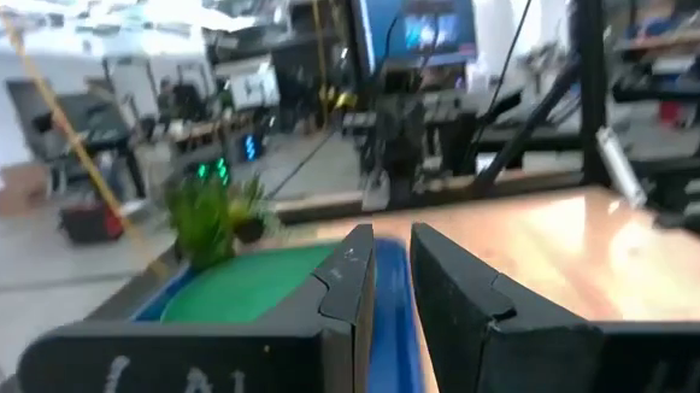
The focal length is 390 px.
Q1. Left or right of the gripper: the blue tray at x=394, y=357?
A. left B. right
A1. B

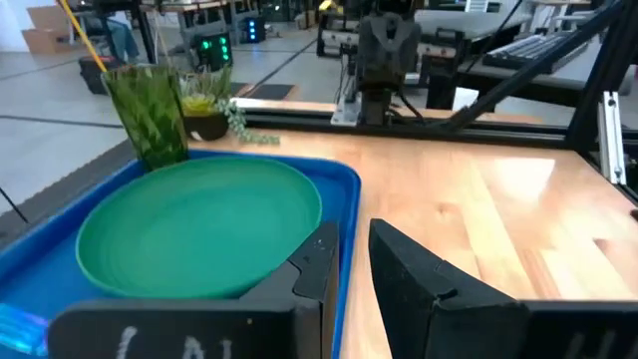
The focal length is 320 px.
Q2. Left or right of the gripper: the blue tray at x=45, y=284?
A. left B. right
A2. A

